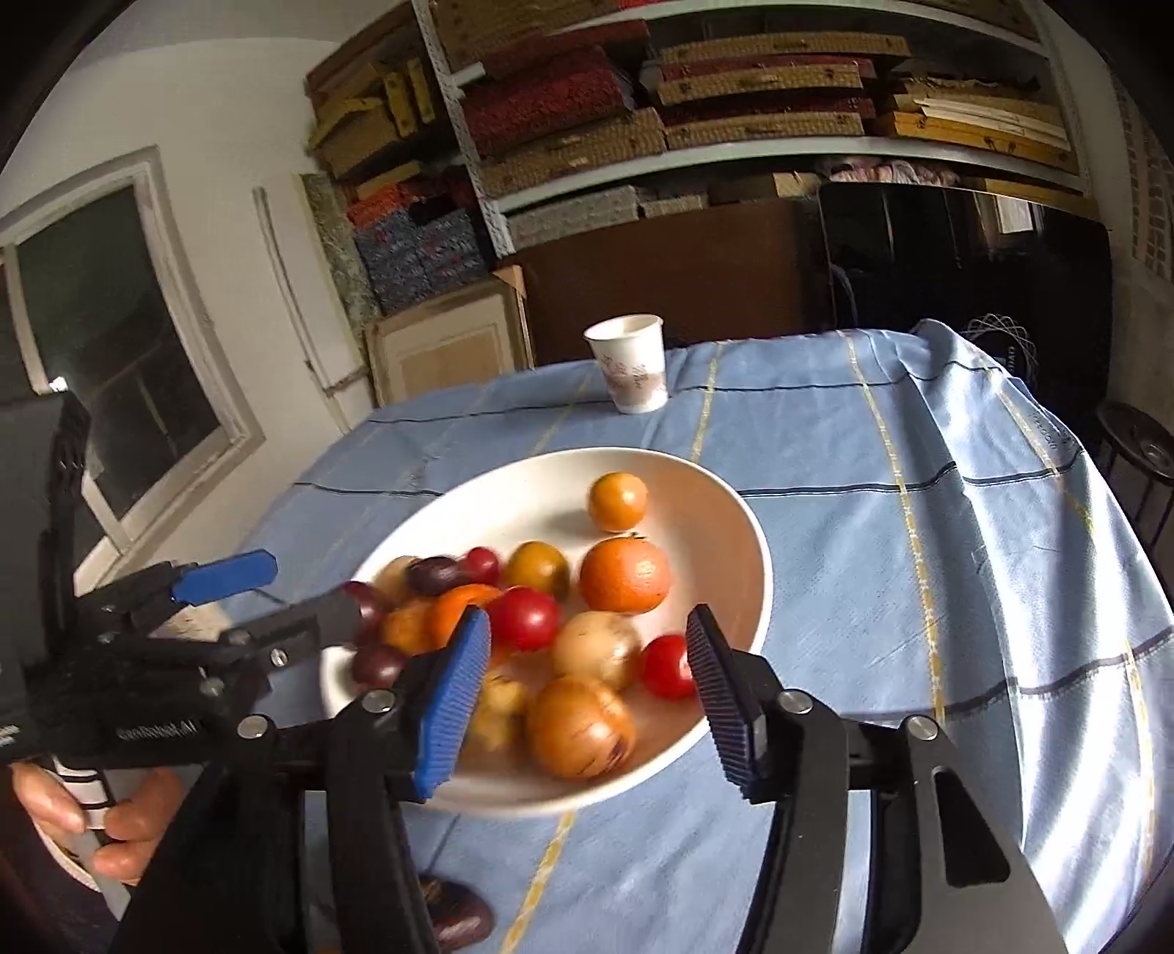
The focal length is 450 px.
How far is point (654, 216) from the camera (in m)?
1.035
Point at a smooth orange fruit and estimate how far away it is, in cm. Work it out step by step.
Position in the image: (625, 574)
Edge pixels: (580, 574), (671, 574)
Size in the image = 671 - 580 = 91 px
Actual size: about 4.4 cm
Depth = focal length * actual size / size in the image = 450 * 4.4 / 91 = 21.8 cm
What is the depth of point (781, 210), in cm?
88.0
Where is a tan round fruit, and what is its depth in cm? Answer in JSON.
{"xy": [580, 733], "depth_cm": 14.5}
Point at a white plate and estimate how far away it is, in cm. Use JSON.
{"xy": [711, 538], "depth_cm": 24.7}
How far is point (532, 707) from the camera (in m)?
0.158
